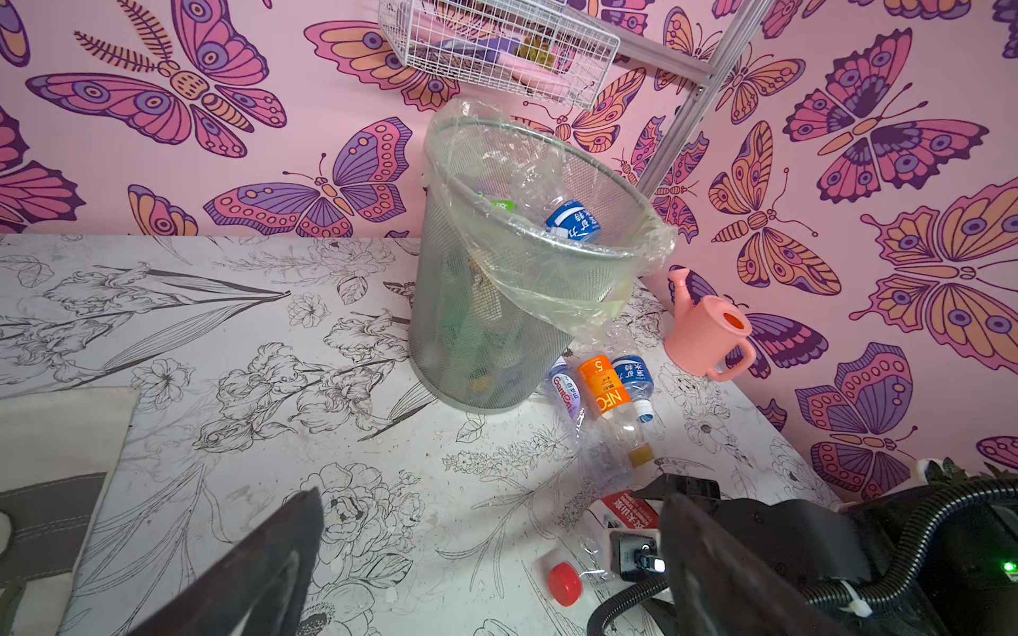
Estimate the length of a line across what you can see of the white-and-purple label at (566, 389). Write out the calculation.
Real size ≈ 5.9 cm
Opposite edges: (558, 374), (579, 412)
Size in the image = √((579 - 558)² + (412 - 374)²) = 43 px
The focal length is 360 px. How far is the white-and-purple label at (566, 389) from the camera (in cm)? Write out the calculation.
Depth = focal length · real size / size in the image = 360 · 5.9 / 43 = 49.4 cm
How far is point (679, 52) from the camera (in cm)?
67.4
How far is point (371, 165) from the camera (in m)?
0.606
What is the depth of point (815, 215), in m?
0.631
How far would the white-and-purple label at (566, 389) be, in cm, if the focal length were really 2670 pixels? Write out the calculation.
Depth = focal length · real size / size in the image = 2670 · 5.9 / 43 = 366.3 cm
